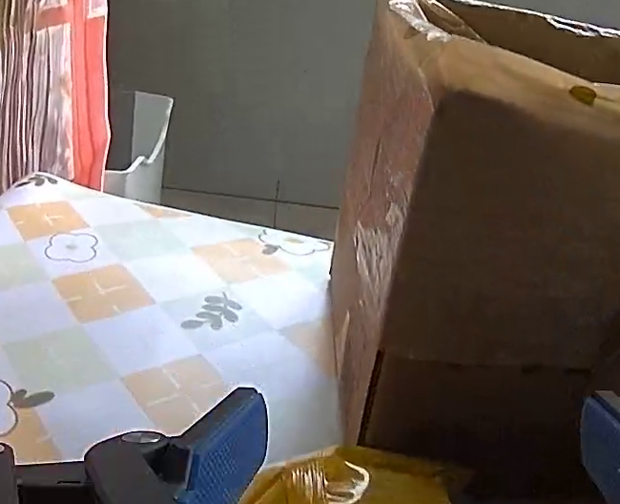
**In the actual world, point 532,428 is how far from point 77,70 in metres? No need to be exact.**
0.61 m

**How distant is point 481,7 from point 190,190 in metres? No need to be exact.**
1.29 m

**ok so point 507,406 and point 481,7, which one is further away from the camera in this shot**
Point 481,7

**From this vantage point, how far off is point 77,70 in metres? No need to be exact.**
0.73 m

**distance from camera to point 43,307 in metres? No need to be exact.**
0.45 m

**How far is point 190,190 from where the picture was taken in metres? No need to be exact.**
1.65 m

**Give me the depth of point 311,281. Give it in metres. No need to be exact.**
0.52 m

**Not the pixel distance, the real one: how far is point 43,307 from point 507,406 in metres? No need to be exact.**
0.30 m

